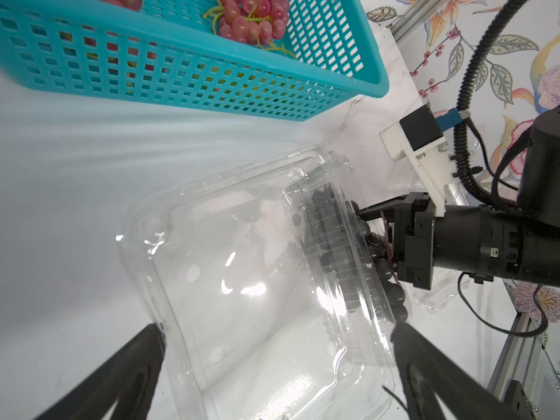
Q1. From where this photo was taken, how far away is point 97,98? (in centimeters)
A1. 19.3 centimeters.

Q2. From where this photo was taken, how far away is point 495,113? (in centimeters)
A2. 52.7 centimeters.

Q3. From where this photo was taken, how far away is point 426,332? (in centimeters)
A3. 33.8 centimeters.

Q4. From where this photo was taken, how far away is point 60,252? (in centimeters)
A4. 15.6 centimeters.

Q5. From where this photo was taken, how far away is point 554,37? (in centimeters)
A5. 44.1 centimeters.

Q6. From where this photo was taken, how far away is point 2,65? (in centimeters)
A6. 14.3 centimeters.

